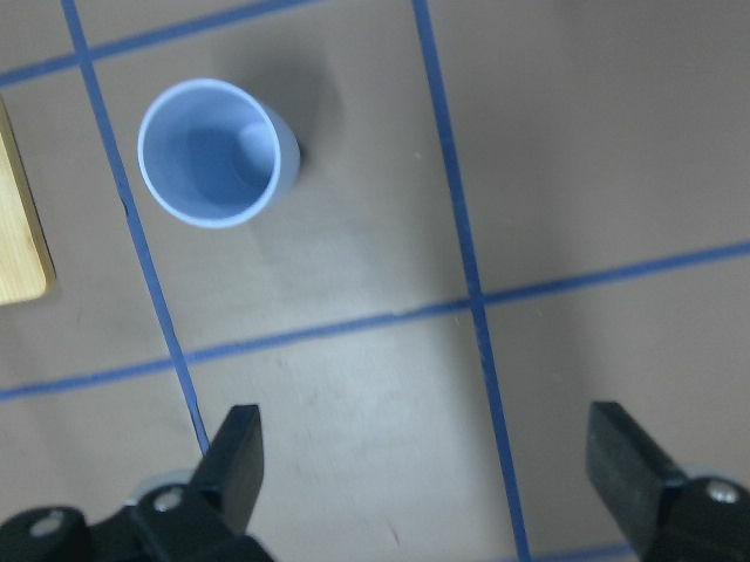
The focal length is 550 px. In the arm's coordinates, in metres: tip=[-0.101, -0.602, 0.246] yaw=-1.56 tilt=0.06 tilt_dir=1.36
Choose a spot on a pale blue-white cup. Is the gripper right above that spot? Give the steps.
Pale blue-white cup: pixel (217, 152)
Where the gripper would land: (426, 266)
Gap right in the image ≈ -0.143 m
Gap up in the image ≈ 0.084 m
Image right, in the arm's axes = (cos(yaw), sin(yaw)) = (cos(-1.56), sin(-1.56)) = (0.011, -1.000)
Image up, in the arm's axes = (-sin(yaw), cos(yaw)) = (1.000, 0.011)
Move = gap right * image right + gap up * image up = -0.143 * (0.011, -1.000) + 0.084 * (1.000, 0.011) = (0.082, 0.144) m
New position = tip + move = (-0.101, -0.602) + (0.082, 0.144) = (-0.019, -0.458) m
Length of the move = sqrt(0.082^2 + 0.144^2) = 0.166 m
Lined up (within 0.02 m)? 0.166 >= 0.02, so no
